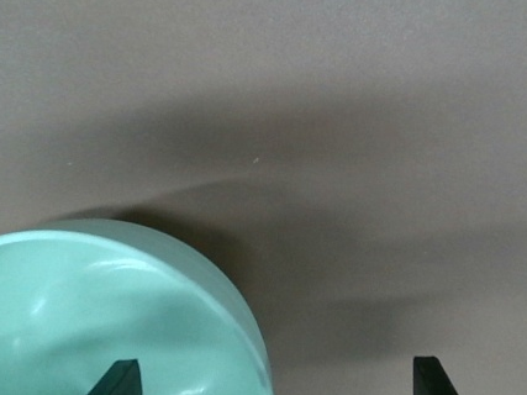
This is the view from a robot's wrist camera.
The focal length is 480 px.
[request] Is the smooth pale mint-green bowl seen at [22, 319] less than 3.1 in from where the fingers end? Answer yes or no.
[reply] no
